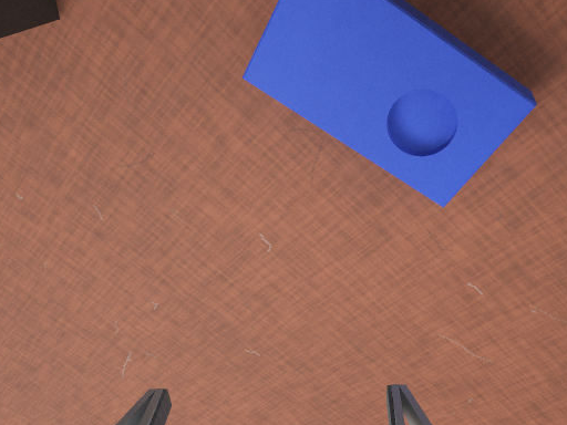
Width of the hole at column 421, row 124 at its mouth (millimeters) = 18 millimeters
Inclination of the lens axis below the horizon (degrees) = 55°
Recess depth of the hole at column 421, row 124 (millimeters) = 3 millimeters
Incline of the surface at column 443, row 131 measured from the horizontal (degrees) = 0°
